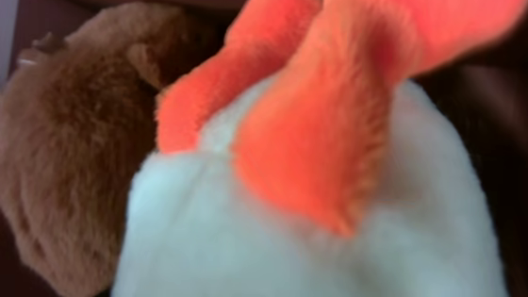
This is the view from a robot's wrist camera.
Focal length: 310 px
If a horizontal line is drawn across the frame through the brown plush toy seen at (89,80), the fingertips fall below it.
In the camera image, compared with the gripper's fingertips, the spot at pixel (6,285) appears lower.
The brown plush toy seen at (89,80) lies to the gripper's left.
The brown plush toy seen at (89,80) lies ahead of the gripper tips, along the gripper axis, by 0.009 metres.
